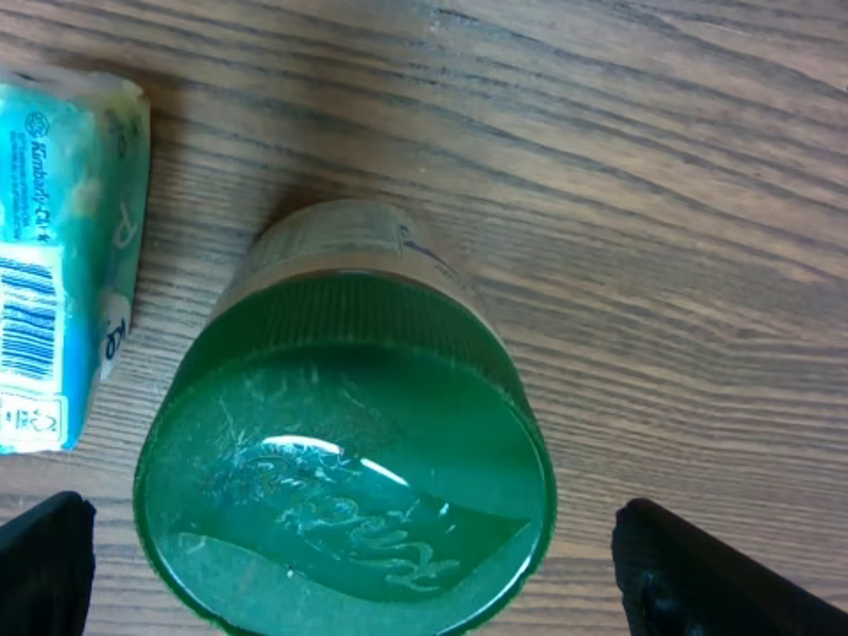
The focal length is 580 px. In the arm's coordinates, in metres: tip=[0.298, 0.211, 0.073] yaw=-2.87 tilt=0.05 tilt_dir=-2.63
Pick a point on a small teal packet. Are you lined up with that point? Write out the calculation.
Small teal packet: pixel (43, 126)
Spot straight below the gripper: (367, 526)
Gap right in the image ~ -0.055 m
Gap up in the image ~ 0.060 m
Image right, in the arm's axes = (cos(yaw), sin(yaw)) = (cos(-2.87), sin(-2.87)) = (-0.963, -0.268)
Image up, in the arm's axes = (-sin(yaw), cos(yaw)) = (0.268, -0.963)
Move = gap right * image right + gap up * image up = -0.055 * (-0.963, -0.268) + 0.060 * (0.268, -0.963) = (0.069, -0.043) m
Target = tip + move = (0.298, 0.211) + (0.069, -0.043) = (0.367, 0.168) m
Length of the move = sqrt(0.069**2 + (-0.043)**2) = 0.081 m
Lined up (within 0.02 m)? 0.081 >= 0.02, so no
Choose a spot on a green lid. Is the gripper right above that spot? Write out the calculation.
Green lid: pixel (345, 479)
Spot straight below the gripper: (367, 526)
Gap right in the image ~ -0.004 m
Gap up in the image ~ 0.013 m
Image right, in the arm's axes = (cos(yaw), sin(yaw)) = (cos(-2.87), sin(-2.87)) = (-0.963, -0.268)
Image up, in the arm's axes = (-sin(yaw), cos(yaw)) = (0.268, -0.963)
Move = gap right * image right + gap up * image up = -0.004 * (-0.963, -0.268) + 0.013 * (0.268, -0.963) = (0.007, -0.011) m
Target = tip + move = (0.298, 0.211) + (0.007, -0.011) = (0.305, 0.200) m
Length of the move = sqrt(0.007**2 + (-0.011)**2) = 0.013 m
Lined up (within 0.02 m)? 0.013 < 0.02, so yes
